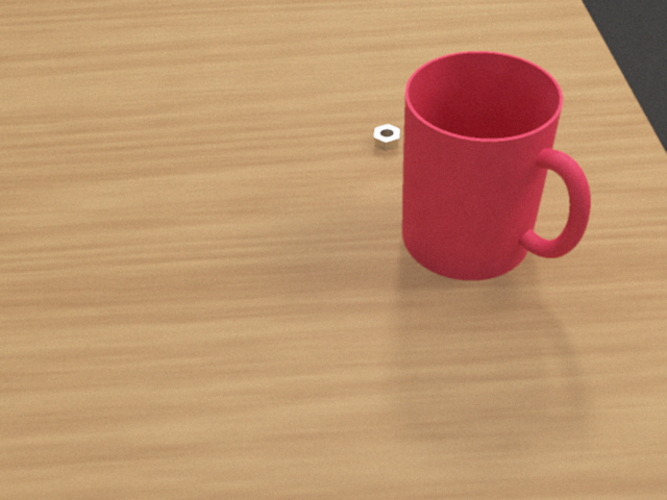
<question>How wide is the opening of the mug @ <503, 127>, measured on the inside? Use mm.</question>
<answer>74 mm.</answer>
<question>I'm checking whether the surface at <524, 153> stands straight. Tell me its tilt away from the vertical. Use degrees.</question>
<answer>0°.</answer>
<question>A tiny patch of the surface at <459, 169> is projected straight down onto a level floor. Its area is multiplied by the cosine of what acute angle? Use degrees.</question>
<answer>90°.</answer>
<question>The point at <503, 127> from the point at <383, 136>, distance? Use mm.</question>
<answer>104 mm.</answer>
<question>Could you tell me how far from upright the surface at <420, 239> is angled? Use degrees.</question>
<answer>1°.</answer>
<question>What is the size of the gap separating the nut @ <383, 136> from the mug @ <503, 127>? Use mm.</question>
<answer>52 mm.</answer>
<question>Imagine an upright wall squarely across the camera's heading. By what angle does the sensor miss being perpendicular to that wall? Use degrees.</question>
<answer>43°.</answer>
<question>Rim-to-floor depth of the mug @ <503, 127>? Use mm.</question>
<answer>96 mm.</answer>
